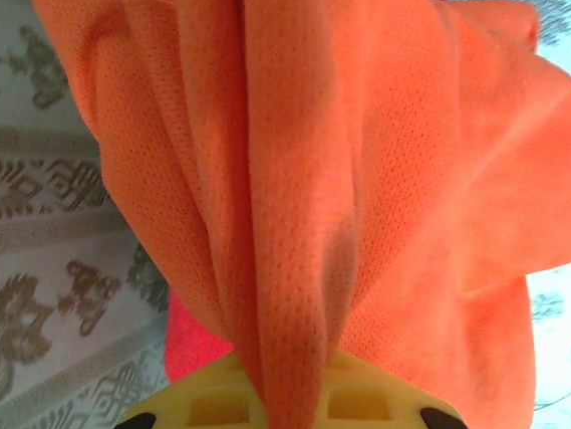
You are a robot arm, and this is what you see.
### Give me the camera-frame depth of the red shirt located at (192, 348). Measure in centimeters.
Roughly 23.4 centimeters from the viewpoint.

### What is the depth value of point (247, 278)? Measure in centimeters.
6.6 centimeters.

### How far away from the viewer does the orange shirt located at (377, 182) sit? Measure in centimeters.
That's 8.9 centimeters.

